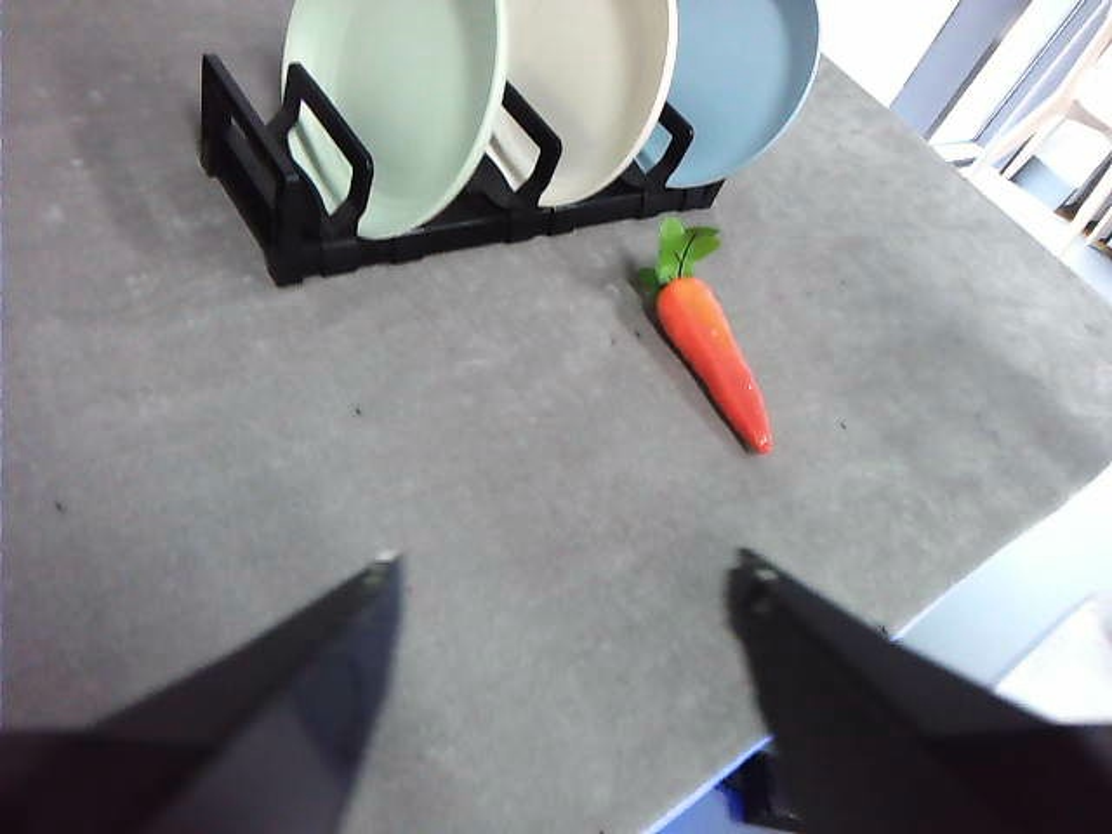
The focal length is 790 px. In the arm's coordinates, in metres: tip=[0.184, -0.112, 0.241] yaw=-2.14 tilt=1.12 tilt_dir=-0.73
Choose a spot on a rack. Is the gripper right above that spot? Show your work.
Rack: pixel (287, 190)
Where the gripper would land: below the picture
Error right in the picture ≈ -0.108 m
Error up in the picture ≈ 0.315 m
Picture right, in the arm's axes = (cos(yaw), sin(yaw)) = (cos(-2.14), sin(-2.14)) = (-0.539, -0.842)
Picture up, in the arm's axes = (-sin(yaw), cos(yaw)) = (0.842, -0.539)
Move = error right × picture right + error up × picture up = -0.108 × (-0.539, -0.842) + 0.315 × (0.842, -0.539) = (0.323, -0.079) m
Target = tip + move = (0.184, -0.112) + (0.323, -0.079) = (0.507, -0.191) m
Distance to move = √(0.323² + (-0.079)²) = 0.333 m
Lined up (within 0.02 m)? 0.333 ≥ 0.02, so no
